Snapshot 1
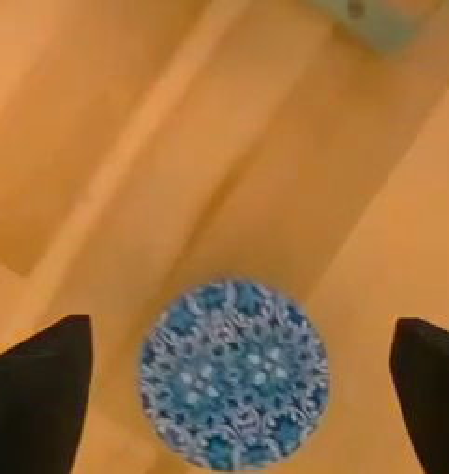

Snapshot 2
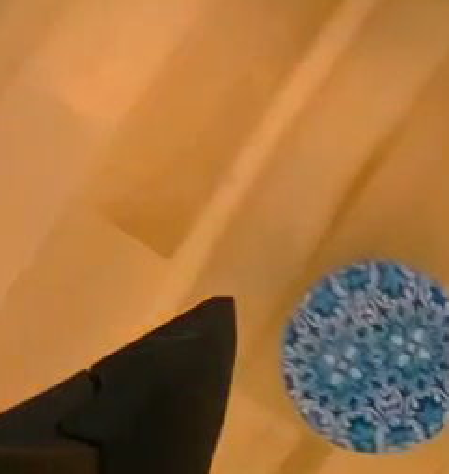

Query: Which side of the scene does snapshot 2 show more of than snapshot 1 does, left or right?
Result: Left.
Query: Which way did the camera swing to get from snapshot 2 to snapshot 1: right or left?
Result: Right.
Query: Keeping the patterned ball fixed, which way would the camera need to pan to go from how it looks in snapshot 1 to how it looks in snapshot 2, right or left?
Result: Left.
